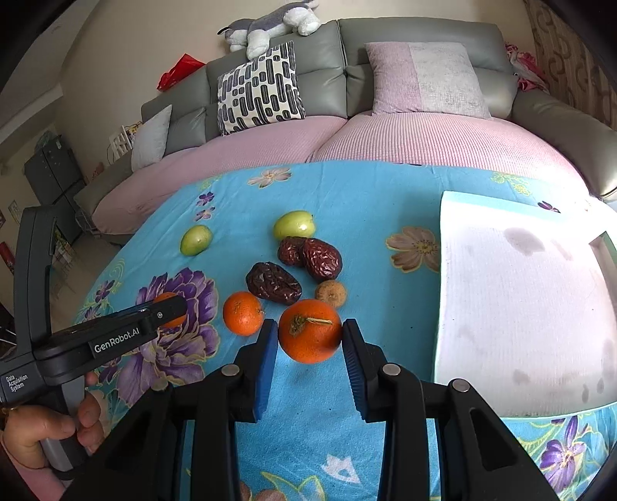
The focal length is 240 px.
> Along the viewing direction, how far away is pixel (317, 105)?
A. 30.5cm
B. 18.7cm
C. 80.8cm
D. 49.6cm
C
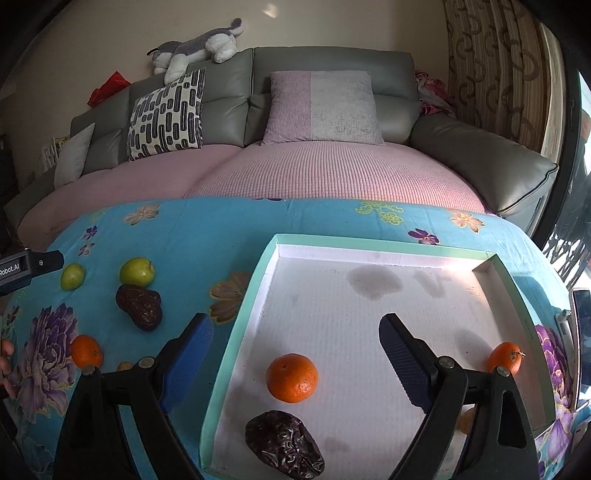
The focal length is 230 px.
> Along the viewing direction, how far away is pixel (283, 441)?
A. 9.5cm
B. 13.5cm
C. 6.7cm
A
